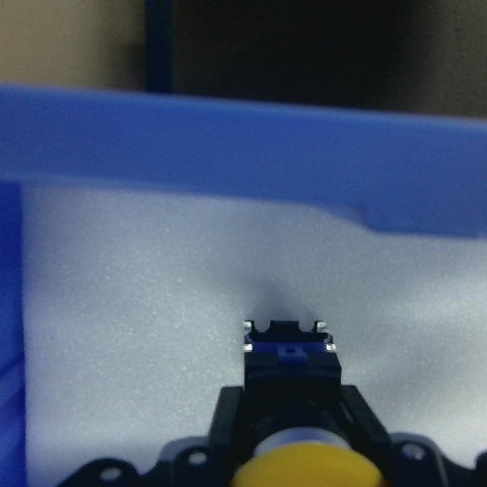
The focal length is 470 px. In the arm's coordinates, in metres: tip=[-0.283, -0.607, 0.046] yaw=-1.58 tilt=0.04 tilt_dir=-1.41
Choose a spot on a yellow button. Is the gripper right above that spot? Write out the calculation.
Yellow button: pixel (306, 469)
Going straight down, the gripper lands at: (282, 389)
Offset right in the image ≈ -0.002 m
Offset up in the image ≈ 0.013 m (measured parallel to the ground, though from here the point appears below the landing spot)
Image right, in the arm's axes = (cos(yaw), sin(yaw)) = (cos(-1.58), sin(-1.58)) = (-0.009, -1.000)
Image up, in the arm's axes = (-sin(yaw), cos(yaw)) = (1.000, -0.009)
Move = offset right × image right + offset up × image up = -0.002 × (-0.009, -1.000) + 0.013 × (1.000, -0.009) = (0.013, 0.002) m
New position = tip + move = (-0.283, -0.607) + (0.013, 0.002) = (-0.270, -0.605) m
Distance to move = √(0.013² + 0.002²) = 0.013 m
Lined up (within 0.02 m)? 0.013 < 0.02, so yes
